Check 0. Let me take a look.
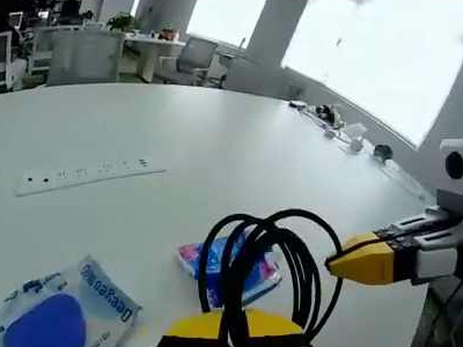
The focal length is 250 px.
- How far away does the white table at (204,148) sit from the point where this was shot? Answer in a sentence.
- Seen from the camera, the white table at (204,148) lies at a depth of 0.606 meters.
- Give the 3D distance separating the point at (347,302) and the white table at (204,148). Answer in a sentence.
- The actual distance between the point at (347,302) and the white table at (204,148) is close to 0.467 meters.
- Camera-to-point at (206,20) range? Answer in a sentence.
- Looking through the camera, the point at (206,20) is about 3.553 meters away.
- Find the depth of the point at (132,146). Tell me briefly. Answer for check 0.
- The point at (132,146) sits 0.513 meters from the camera.
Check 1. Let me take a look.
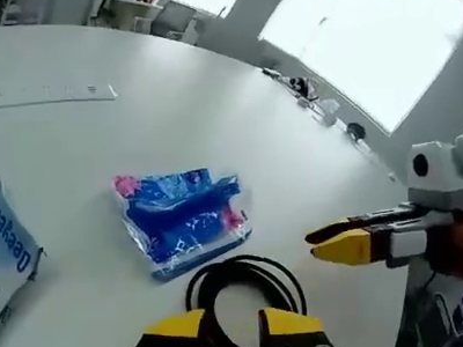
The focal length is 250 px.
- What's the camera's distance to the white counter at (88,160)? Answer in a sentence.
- The camera sees the white counter at (88,160) at a depth of 0.238 meters.
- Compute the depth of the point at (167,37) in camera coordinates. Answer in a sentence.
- The camera is separated from the point at (167,37) by 2.457 meters.
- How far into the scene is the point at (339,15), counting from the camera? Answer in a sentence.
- Along the camera's viewing axis, the point at (339,15) is 1.915 meters out.
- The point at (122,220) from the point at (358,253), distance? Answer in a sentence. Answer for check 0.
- A string stretched from the point at (122,220) to the point at (358,253) would measure 0.315 meters.
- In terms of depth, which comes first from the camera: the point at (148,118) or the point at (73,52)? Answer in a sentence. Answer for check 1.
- Depth-wise, of the point at (148,118) and the point at (73,52), the nearer is the point at (148,118).
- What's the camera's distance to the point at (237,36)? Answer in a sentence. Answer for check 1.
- Measured from the camera, the point at (237,36) is 2.660 meters away.
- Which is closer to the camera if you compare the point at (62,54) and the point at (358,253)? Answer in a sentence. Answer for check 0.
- Of the point at (62,54) and the point at (358,253), the shallower in depth is the point at (358,253).
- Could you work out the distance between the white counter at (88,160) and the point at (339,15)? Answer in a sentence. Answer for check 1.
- The estimated distance from the point at (339,15) to the white counter at (88,160) is 2.631 meters.
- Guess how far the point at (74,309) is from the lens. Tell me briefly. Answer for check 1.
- The point at (74,309) is at a depth of 0.126 meters.
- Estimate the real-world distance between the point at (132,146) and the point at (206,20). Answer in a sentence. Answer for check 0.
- Taking depth into account, the point at (132,146) and the point at (206,20) are 3.980 meters apart.
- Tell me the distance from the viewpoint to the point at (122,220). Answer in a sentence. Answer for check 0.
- The point at (122,220) appears at a camera distance of 0.335 meters.
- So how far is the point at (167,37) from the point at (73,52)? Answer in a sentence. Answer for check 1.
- The point at (167,37) and the point at (73,52) are 2.432 meters apart.
